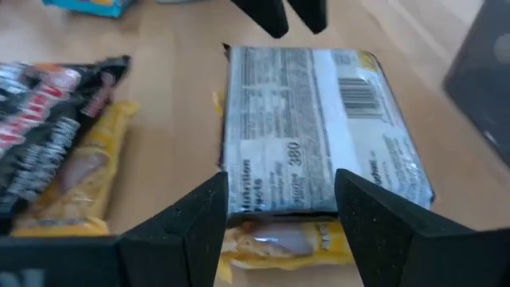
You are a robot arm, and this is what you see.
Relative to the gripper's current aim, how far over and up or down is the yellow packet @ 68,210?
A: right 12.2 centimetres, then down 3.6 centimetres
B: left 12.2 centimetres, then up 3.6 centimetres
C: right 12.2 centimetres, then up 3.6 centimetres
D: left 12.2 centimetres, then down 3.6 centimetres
D

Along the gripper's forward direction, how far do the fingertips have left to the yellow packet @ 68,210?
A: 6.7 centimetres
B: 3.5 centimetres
B

